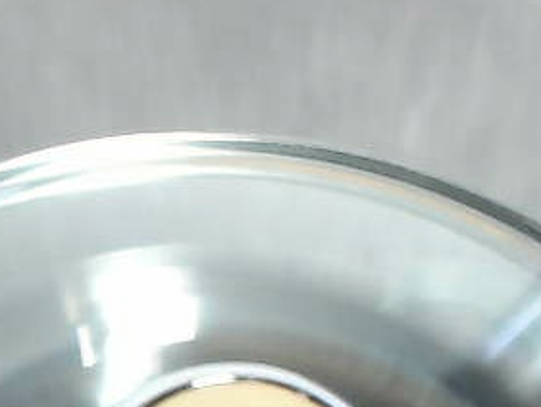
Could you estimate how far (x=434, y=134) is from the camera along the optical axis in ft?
1.805

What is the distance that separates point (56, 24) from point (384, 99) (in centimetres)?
22.8

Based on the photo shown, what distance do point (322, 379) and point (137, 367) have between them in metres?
0.041

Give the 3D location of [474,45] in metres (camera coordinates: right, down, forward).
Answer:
(0.137, -0.105, 0.614)

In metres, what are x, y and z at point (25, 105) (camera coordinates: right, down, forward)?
(-0.152, -0.061, 0.549)

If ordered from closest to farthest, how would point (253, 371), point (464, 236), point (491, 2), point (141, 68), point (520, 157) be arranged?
point (253, 371), point (464, 236), point (520, 157), point (141, 68), point (491, 2)

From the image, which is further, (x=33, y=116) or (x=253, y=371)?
(x=33, y=116)

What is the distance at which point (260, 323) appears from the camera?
0.631 feet

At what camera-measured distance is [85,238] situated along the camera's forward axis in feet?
0.640

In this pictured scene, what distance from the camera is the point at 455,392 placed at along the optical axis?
18.0 centimetres

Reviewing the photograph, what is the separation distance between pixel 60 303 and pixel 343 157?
0.072m

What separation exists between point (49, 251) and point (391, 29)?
466 millimetres

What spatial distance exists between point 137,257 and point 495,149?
38.8 cm

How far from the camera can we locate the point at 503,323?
0.181 m

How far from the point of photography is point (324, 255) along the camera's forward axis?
0.195m

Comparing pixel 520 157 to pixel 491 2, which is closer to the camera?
pixel 520 157

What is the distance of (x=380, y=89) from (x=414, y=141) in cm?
5.1

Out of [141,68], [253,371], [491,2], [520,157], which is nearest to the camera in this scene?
[253,371]

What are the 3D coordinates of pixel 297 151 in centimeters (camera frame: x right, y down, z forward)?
(0.6, -1.2, 20.0)

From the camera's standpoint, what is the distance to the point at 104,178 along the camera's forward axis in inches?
7.74

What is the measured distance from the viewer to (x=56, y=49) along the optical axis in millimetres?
588

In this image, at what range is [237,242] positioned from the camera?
0.197m

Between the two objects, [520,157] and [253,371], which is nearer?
[253,371]
